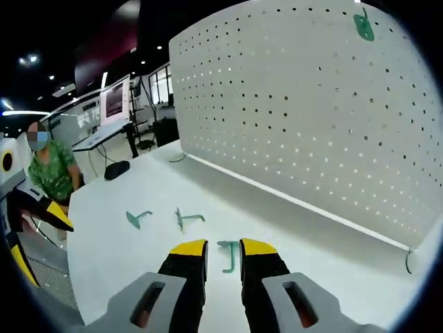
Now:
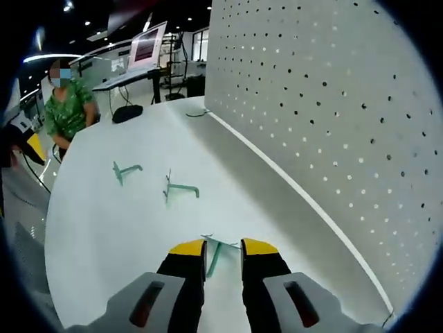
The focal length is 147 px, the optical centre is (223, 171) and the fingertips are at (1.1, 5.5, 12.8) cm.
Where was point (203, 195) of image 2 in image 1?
[208, 219]
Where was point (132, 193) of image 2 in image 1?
[152, 233]
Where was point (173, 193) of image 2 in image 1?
[186, 224]
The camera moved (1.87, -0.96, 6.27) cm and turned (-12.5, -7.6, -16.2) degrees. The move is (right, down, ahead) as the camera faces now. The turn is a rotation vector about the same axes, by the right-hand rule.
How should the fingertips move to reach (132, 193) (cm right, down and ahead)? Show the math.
Match in image 1: (152, 233)
Lens distortion: noticeable, but triangulation still works here
With the camera's turn undone = (152, 233) rotated by (12.5, 7.6, 16.2) degrees = (169, 179)
Disparity in x = 169 - 132 = 37 px
Pixels from centre = 169 - 223 = -54 px
Depth = (focal length * move right - pixels from centre * move ahead) / disparity = (147 * 1.87 - (-54) * 6.27) / 37 = (274.89 - (-338.58)) / 37 = 613.47 / 37 = 16.6 cm
Right of the camera: about -12.1 cm
Down from the camera: about 2.9 cm
Offset = (right, down, depth) - fingertips = (-12.1, 2.9, 16.6) - (1.1, 5.5, 12.8) = (-13.2, -2.6, 3.8) cm
Is that point where the fingertips would close? no
